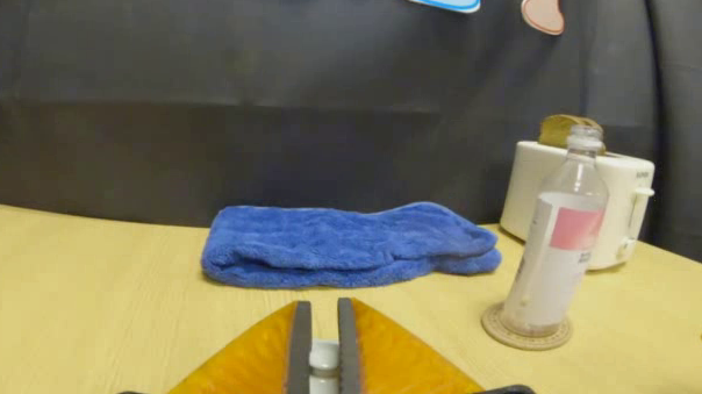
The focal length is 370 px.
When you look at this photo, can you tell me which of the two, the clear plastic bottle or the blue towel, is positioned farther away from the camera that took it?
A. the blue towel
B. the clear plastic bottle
A
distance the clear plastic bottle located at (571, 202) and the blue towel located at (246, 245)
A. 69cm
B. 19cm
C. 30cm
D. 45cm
C
